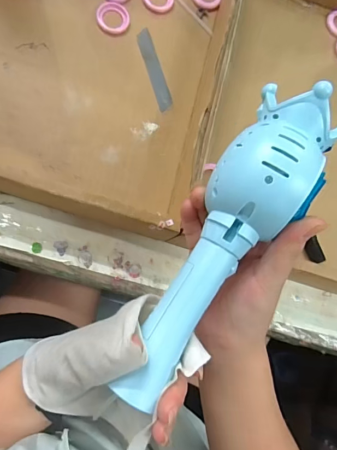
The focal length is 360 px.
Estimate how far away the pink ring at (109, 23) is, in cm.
41.2
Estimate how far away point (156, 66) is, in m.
0.413
